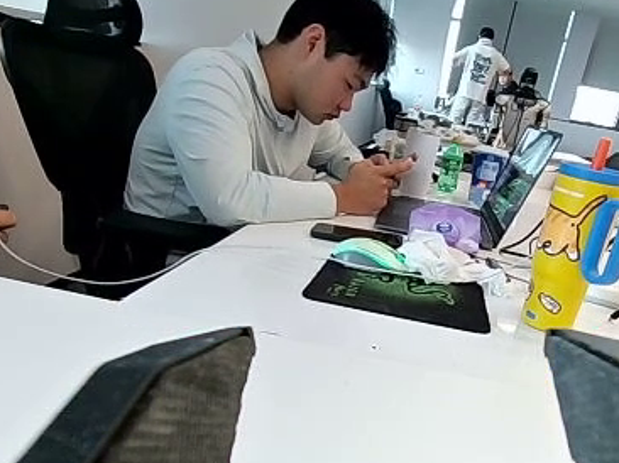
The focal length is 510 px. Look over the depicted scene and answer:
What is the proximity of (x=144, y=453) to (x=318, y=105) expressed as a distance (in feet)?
3.69

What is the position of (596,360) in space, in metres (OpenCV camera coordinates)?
(0.044, 0.019, 0.071)

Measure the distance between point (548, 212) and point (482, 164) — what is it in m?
0.78

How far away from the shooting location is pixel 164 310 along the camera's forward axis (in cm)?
56.0

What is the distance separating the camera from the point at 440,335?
1.877 ft

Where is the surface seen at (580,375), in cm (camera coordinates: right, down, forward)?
(4.4, 2.3, 7.5)

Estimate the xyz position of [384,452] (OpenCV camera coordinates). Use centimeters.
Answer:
(5.5, 16.6, 36.4)

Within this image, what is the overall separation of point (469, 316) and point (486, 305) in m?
0.06

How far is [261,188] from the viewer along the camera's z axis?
93.8cm

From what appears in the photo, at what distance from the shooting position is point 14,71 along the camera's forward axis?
3.897ft

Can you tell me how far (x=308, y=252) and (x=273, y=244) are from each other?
0.203 feet

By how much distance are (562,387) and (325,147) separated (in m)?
1.38

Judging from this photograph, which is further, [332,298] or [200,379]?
[332,298]

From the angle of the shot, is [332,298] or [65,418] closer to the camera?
[65,418]

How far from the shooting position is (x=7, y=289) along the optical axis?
0.56 m

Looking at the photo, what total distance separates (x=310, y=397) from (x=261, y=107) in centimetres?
82.9

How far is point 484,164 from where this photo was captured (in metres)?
1.36

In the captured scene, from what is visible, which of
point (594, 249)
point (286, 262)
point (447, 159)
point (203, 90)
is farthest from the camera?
point (447, 159)

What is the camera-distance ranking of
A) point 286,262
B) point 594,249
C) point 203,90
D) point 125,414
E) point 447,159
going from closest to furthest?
point 125,414
point 594,249
point 286,262
point 203,90
point 447,159

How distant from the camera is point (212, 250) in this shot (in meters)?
0.76

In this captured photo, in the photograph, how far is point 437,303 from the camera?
2.199 feet

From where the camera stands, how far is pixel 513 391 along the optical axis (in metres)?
0.46

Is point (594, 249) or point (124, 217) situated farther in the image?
point (124, 217)
